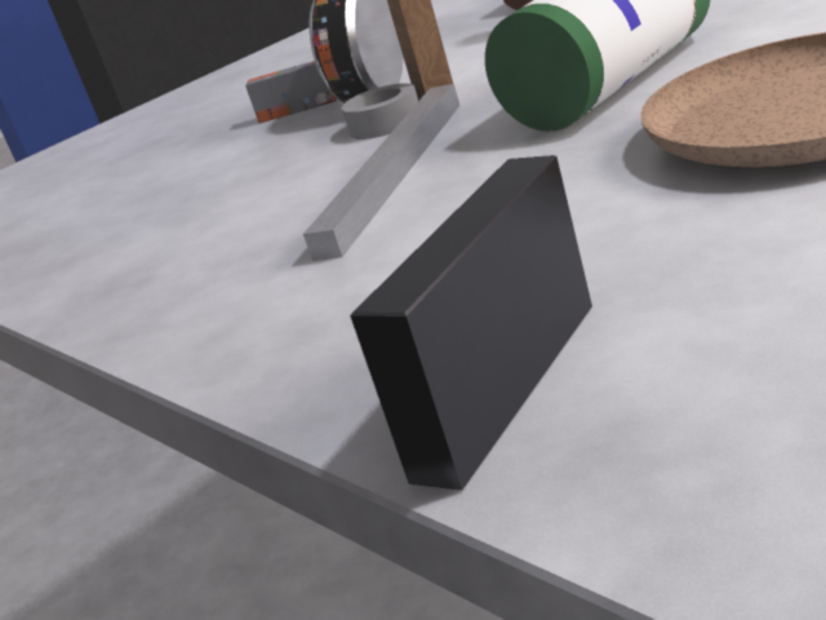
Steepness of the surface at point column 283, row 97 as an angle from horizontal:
90°
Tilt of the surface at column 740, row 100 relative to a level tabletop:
0°
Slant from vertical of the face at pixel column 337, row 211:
89°
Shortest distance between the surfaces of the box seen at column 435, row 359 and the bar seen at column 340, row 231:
14.0 cm
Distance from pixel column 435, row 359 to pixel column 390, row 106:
39.7 cm
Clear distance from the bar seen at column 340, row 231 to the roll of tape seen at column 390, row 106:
0.8 cm
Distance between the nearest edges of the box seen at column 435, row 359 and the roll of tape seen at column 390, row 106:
30.0 cm
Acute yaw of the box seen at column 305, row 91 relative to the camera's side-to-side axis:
1°
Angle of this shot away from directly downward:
65°
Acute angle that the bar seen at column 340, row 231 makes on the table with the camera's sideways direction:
72°
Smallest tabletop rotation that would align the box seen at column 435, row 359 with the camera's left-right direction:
60°
